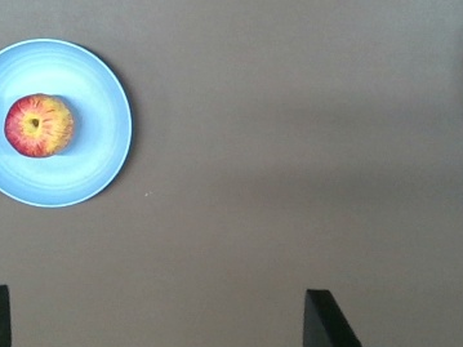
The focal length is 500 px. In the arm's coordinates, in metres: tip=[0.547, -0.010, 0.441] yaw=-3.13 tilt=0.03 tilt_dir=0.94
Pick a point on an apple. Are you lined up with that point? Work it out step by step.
Apple: pixel (38, 120)
Where the gripper would land: (188, 139)
Gap right in the picture ≈ -0.163 m
Gap up in the picture ≈ 0.031 m
Picture right, in the arm's axes = (cos(yaw), sin(yaw)) = (cos(-3.13), sin(-3.13)) = (-1.000, -0.012)
Picture up, in the arm's axes = (-sin(yaw), cos(yaw)) = (0.012, -1.000)
Move = gap right · picture right + gap up · picture up = -0.163 · (-1.000, -0.012) + 0.031 · (0.012, -1.000) = (0.163, -0.029) m
New position = tip + move = (0.547, -0.010) + (0.163, -0.029) = (0.710, -0.039) m
Distance to move = √(0.163² + (-0.029)²) = 0.166 m
Lined up (within 0.02 m)? 0.166 ≥ 0.02, so no
